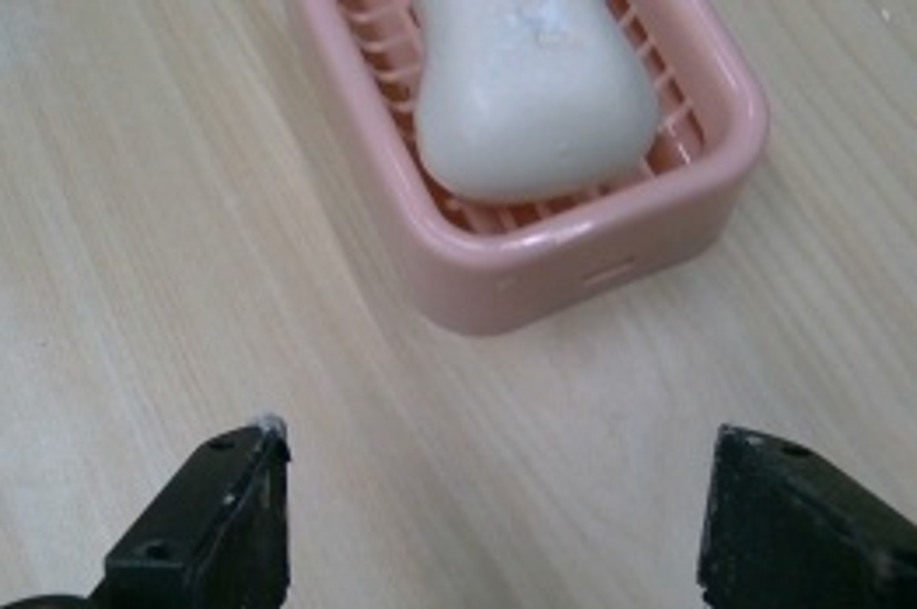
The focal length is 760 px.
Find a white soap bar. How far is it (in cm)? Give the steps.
Pixel: (540, 113)
Opposite edges: (421, 101), (656, 101)
Span in pixels = 656 − 421 = 235 px
Physical span ≈ 4.8 cm
Distance = focal length × physical span / span in pixels = 760 × 4.8 / 235 = 15.5 cm
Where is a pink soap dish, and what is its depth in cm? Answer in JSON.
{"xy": [498, 264], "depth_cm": 15.7}
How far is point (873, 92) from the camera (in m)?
0.202
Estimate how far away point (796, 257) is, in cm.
19.0
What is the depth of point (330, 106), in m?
0.190
